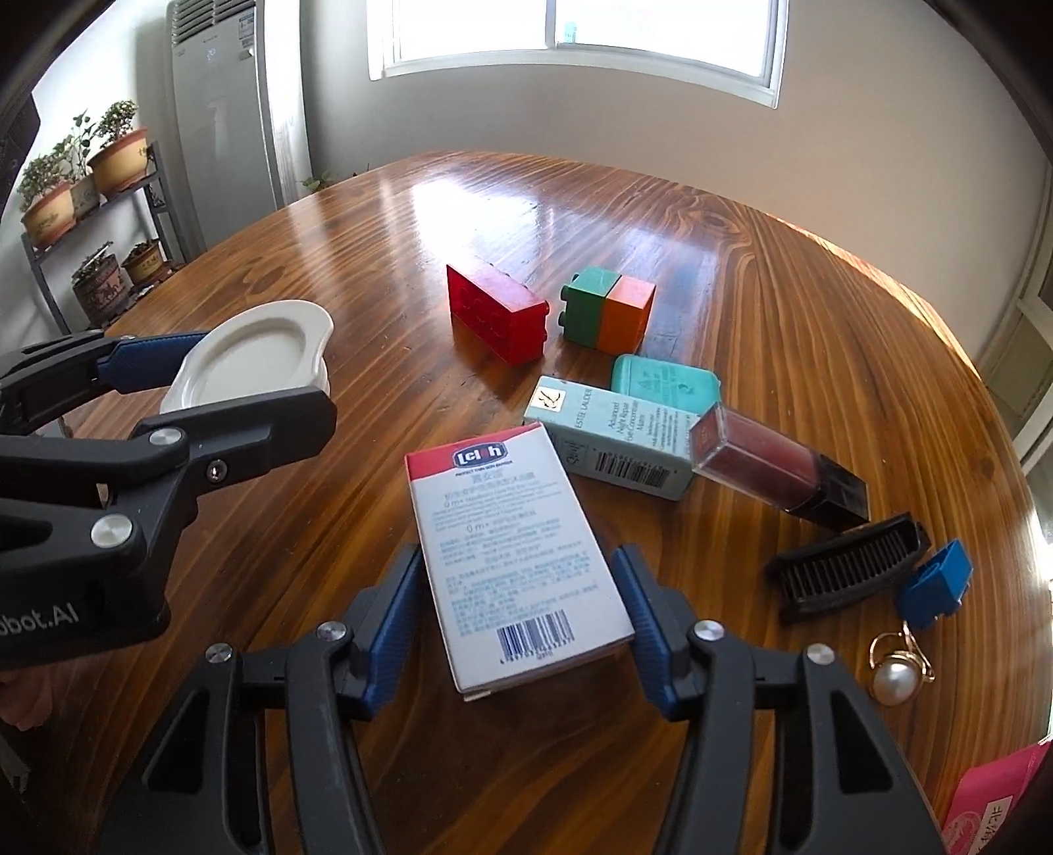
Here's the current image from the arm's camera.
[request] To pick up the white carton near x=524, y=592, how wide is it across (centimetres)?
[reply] Around 4.5 centimetres, I'd say.
